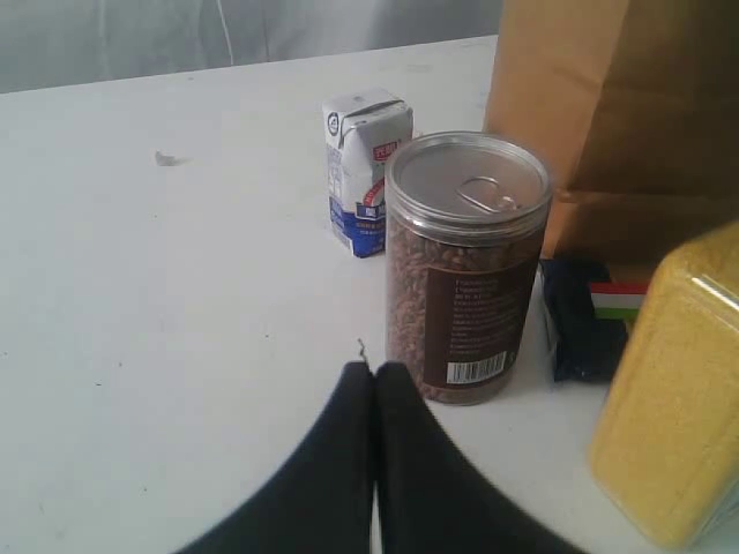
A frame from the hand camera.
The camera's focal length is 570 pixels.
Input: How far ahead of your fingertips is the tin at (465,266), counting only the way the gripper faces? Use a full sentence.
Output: The tin at (465,266) lies ahead of the gripper tips, along the gripper axis, by 12.1 cm.
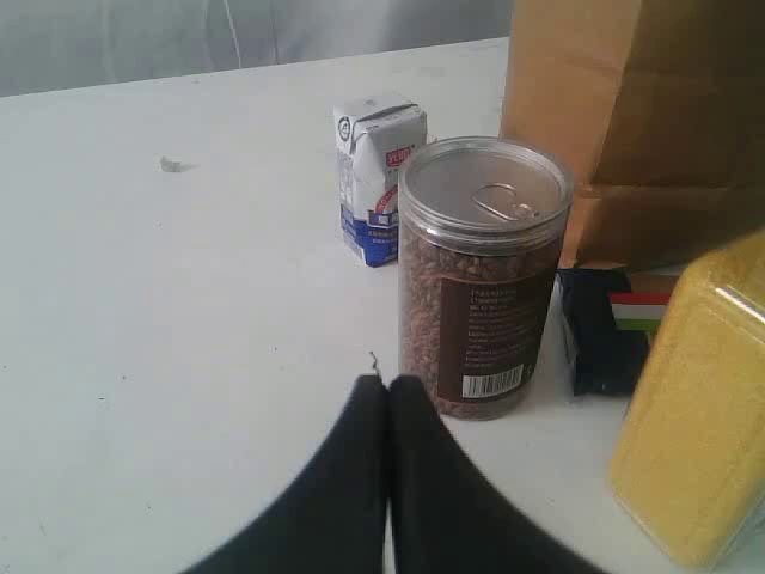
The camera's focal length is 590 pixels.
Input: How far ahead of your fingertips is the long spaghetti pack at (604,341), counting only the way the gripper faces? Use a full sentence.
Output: The long spaghetti pack at (604,341) lies ahead of the gripper tips, along the gripper axis, by 17.5 cm.
